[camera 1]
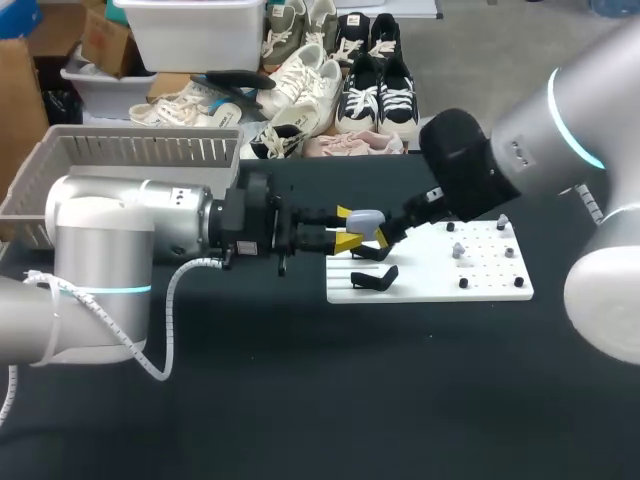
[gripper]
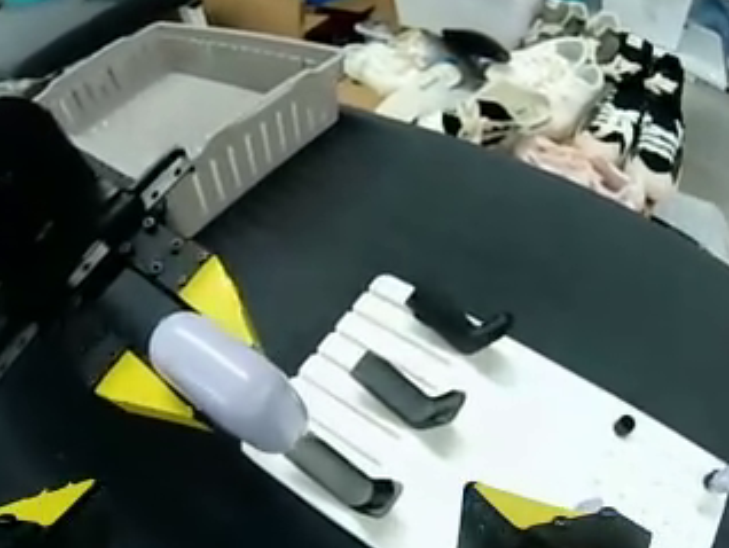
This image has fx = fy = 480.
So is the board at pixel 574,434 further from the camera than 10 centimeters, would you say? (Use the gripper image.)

Yes

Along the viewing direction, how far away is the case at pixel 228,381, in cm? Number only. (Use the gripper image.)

12.5

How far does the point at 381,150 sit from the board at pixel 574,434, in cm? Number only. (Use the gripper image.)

31.3

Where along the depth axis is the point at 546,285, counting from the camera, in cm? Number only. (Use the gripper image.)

35.1

